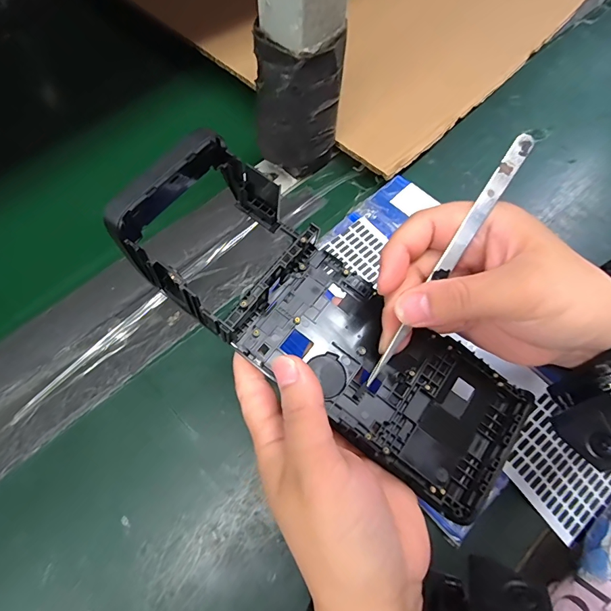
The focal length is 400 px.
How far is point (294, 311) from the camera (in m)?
0.183
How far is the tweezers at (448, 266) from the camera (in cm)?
18.5
